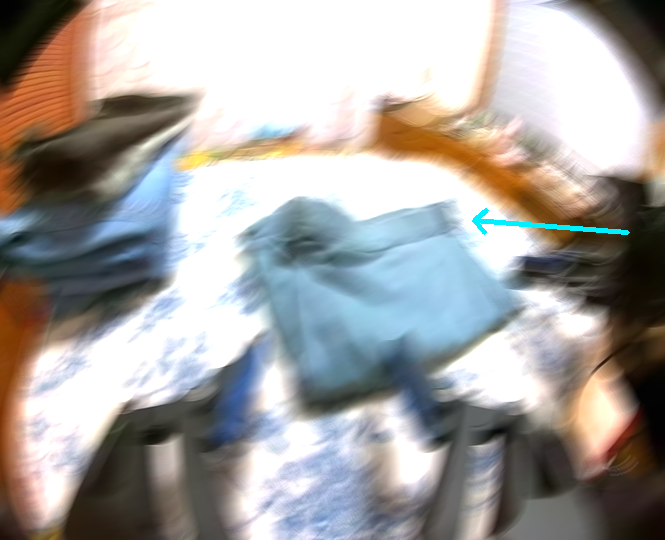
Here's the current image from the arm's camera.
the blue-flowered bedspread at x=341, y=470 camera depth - 0.103 meters
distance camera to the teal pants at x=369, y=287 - 0.155 meters
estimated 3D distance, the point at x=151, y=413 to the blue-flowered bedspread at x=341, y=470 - 0.093 meters
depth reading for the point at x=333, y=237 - 0.174 meters
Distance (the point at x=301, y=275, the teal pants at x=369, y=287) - 0.042 meters
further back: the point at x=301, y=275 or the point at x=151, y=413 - the point at x=301, y=275
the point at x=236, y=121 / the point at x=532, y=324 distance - 2.075 meters
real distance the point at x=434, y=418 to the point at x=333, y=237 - 0.133 meters
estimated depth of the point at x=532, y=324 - 0.190 meters
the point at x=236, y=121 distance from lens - 1.594 meters
